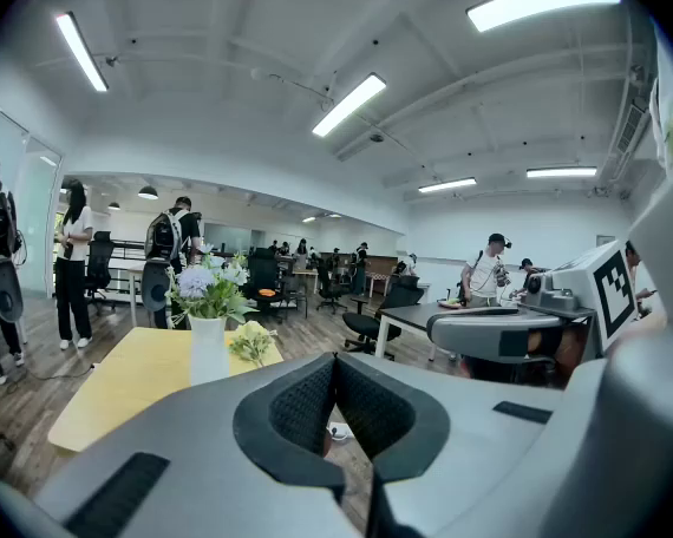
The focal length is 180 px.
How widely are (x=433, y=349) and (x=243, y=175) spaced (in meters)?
4.474

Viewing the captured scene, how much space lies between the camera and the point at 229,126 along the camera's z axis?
102.58 inches

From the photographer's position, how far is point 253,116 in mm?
2779

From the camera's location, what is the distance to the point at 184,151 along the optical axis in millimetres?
2268

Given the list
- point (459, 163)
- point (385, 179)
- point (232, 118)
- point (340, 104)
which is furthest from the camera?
point (385, 179)

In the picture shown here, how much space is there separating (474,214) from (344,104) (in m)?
4.852

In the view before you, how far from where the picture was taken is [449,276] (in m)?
4.976

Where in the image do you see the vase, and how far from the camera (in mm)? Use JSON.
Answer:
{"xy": [208, 350], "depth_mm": 342}

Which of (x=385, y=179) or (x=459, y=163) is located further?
(x=385, y=179)

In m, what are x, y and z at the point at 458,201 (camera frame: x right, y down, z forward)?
(3.847, -2.122, 4.791)

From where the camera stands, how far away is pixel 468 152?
3.004 m

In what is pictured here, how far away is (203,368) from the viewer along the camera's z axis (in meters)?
0.340

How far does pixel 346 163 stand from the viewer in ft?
14.029

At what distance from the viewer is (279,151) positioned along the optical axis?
327.4 centimetres

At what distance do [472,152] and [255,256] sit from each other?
5006 mm

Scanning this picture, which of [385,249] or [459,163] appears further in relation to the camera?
[385,249]

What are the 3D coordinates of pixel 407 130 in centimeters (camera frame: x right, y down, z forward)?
(143.8, -277.4, 289.7)

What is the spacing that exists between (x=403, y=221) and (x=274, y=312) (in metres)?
5.021
